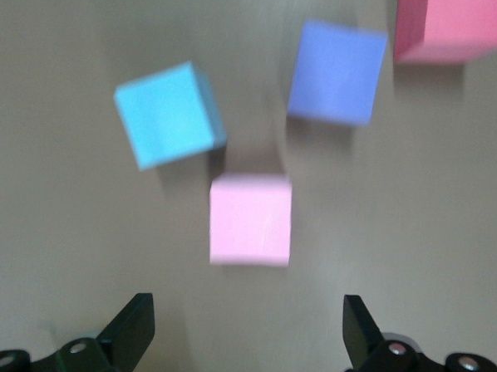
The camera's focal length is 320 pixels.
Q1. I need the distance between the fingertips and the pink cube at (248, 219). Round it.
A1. 4 inches

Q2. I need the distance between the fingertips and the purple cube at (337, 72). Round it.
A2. 7 inches

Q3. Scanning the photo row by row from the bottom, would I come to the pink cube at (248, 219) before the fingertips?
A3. no

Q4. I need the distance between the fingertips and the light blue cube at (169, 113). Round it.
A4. 6 inches

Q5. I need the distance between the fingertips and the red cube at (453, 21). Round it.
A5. 9 inches

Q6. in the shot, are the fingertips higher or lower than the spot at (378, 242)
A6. lower

